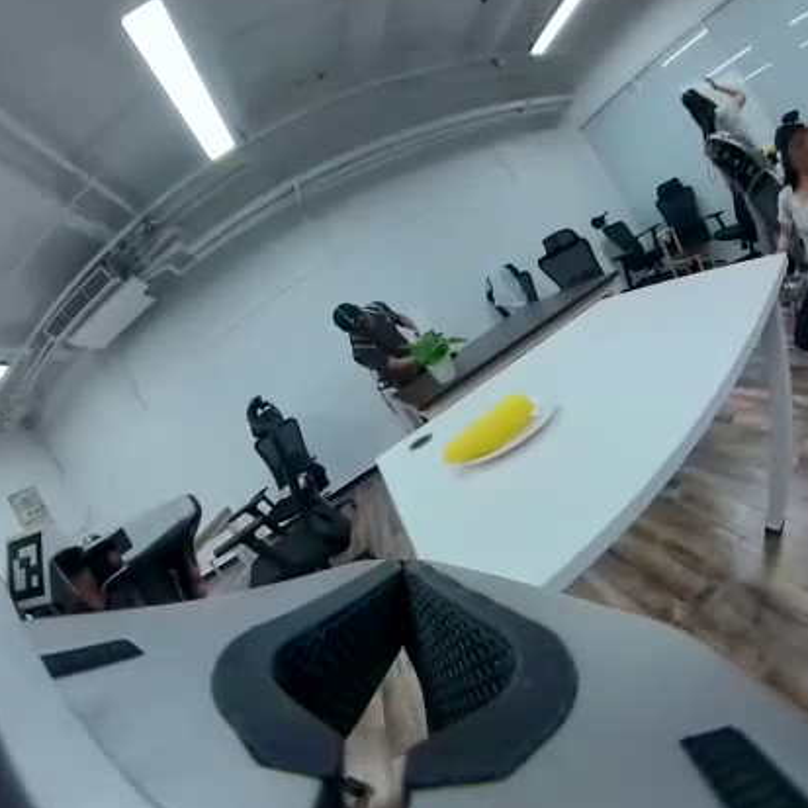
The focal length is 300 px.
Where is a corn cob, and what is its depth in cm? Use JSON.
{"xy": [490, 429], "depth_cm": 42.9}
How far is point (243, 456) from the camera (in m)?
2.919
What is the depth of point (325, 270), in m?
2.822
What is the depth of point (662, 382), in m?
0.311
